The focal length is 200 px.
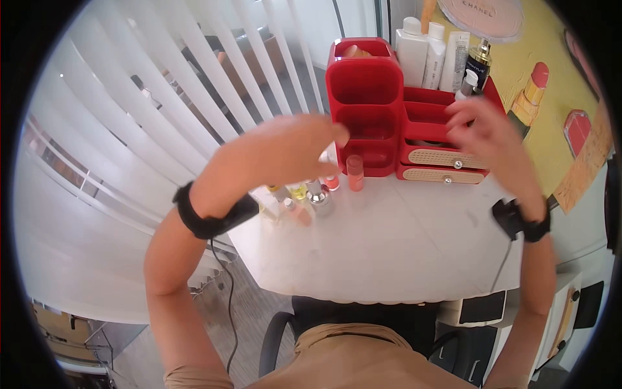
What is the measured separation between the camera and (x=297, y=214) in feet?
1.22

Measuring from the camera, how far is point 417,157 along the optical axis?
315 mm

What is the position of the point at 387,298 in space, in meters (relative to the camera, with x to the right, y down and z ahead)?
(0.142, 0.194, 0.359)

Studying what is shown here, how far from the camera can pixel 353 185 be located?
405 mm

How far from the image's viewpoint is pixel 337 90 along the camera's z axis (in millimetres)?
285

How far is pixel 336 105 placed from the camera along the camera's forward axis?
12.15 inches

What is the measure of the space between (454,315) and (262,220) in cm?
61.4

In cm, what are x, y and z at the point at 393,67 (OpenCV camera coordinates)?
(11.5, -21.0, 23.5)

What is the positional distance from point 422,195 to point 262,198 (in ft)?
1.16

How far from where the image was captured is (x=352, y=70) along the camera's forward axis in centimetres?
25.4

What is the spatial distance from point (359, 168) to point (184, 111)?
1.842 ft

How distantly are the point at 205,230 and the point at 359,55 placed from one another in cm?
33.9

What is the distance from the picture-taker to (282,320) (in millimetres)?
479

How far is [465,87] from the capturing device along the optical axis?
0.747ft

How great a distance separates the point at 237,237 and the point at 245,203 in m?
0.26

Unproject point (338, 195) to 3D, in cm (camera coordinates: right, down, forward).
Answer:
(4.3, -1.8, 43.2)

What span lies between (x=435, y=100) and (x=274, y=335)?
658 millimetres

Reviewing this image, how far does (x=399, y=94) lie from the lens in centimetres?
26.8
